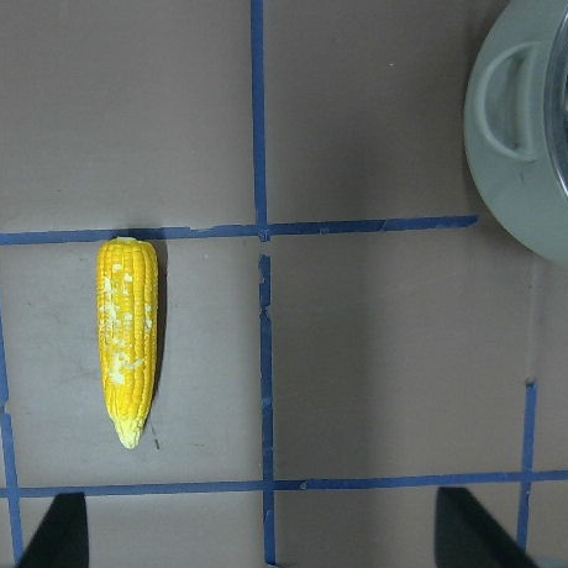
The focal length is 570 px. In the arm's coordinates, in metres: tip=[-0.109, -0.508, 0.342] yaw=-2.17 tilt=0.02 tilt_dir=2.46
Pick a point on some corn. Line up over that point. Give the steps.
Corn: at (127, 259)
Where the gripper would land: (229, 311)
Gap right in the image ~ -0.080 m
Gap up in the image ~ 0.051 m
Image right, in the arm's axes = (cos(yaw), sin(yaw)) = (cos(-2.17), sin(-2.17)) = (-0.564, -0.826)
Image up, in the arm's axes = (-sin(yaw), cos(yaw)) = (0.826, -0.564)
Move = gap right * image right + gap up * image up = -0.080 * (-0.564, -0.826) + 0.051 * (0.826, -0.564) = (0.087, 0.037) m
New position = tip + move = (-0.109, -0.508) + (0.087, 0.037) = (-0.022, -0.471) m
Length of the move = sqrt(0.087**2 + 0.037**2) = 0.095 m
Lined up already (within 0.02 m)? 0.095 >= 0.02, so no
